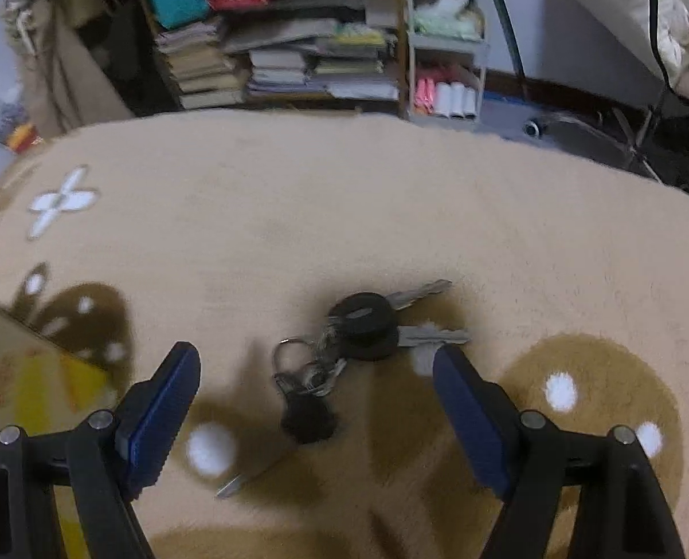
[request] Of the spot at x=78, y=447 and the spot at x=397, y=58, which one is farther from the camera?
A. the spot at x=78, y=447
B. the spot at x=397, y=58
[reply] B
[request] distance camera the spot at x=382, y=199
A. 11.0 cm
B. 15.9 cm
C. 22.9 cm
D. 33.1 cm
[reply] C
[request] Compare the depth of the spot at x=83, y=122 and the spot at x=18, y=162; which is closer to the camera?
A. the spot at x=18, y=162
B. the spot at x=83, y=122
[reply] A
